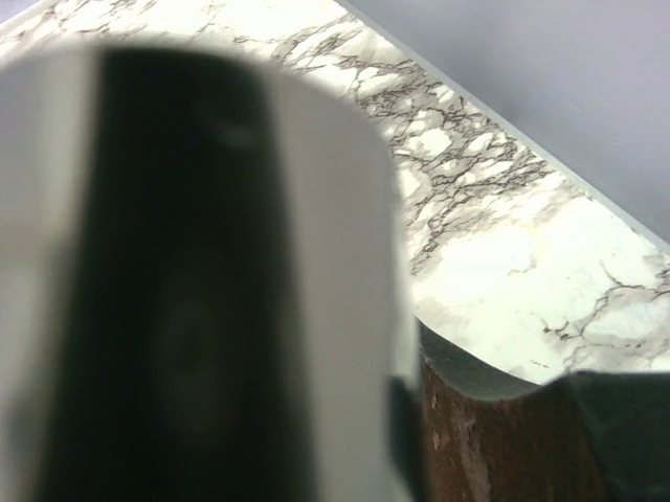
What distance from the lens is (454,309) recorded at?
24.9cm

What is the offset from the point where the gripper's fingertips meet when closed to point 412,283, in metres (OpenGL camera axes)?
(0.053, 0.001, -0.108)

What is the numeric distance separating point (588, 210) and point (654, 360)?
0.314 feet

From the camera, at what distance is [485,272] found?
0.835 feet

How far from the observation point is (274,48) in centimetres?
34.1

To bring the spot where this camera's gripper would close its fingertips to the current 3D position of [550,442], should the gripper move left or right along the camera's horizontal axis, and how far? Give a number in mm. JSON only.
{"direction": "right", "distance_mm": 24}

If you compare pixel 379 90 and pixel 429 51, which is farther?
pixel 429 51

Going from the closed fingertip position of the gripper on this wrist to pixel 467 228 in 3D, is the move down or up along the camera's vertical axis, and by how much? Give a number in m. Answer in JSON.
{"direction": "up", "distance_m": 0.036}

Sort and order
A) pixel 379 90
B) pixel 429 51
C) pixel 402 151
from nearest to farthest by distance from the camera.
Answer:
pixel 402 151 < pixel 379 90 < pixel 429 51

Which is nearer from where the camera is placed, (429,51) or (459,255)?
(459,255)

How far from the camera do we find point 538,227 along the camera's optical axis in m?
0.261

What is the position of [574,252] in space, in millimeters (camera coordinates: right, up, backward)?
(147, 1, -253)

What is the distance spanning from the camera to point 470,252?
0.260 meters

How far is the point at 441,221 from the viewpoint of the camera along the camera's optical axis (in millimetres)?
270

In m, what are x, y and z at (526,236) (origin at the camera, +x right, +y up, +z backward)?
(0.120, 0.011, -0.260)

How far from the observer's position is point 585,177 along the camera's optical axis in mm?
275

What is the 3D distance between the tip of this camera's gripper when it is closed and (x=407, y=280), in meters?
0.120

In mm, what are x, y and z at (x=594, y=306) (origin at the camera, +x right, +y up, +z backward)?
(151, -31, -240)

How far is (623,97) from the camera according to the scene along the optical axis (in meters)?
0.246

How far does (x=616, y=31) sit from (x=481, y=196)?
114mm

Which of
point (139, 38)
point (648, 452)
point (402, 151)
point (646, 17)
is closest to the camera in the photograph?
point (648, 452)

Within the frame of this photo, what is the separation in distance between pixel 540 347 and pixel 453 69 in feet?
0.749

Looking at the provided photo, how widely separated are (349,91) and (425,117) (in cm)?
6.3

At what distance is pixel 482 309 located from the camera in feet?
0.810

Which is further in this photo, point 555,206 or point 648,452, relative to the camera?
point 555,206

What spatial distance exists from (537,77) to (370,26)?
145 millimetres

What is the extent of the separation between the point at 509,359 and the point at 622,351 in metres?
0.063
